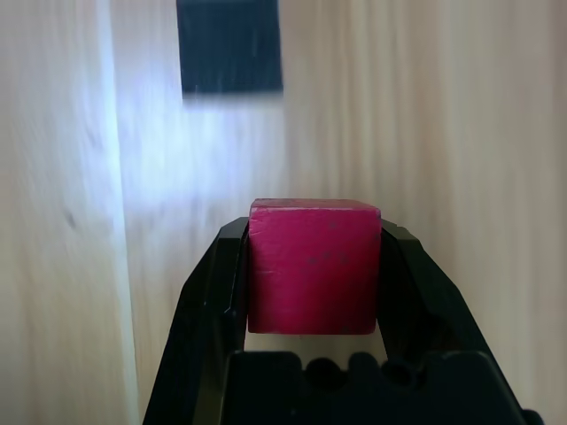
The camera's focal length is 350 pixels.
### Depth reading at the surface at column 316, row 161?
about 178 mm

### Of the two, the surface at column 190, row 14 and the red block at column 314, row 266, which is closest to the camera?
the red block at column 314, row 266

### Based on this photo, what's the distance between the red block at column 314, row 266 and the surface at column 348, row 285?
about 12 mm

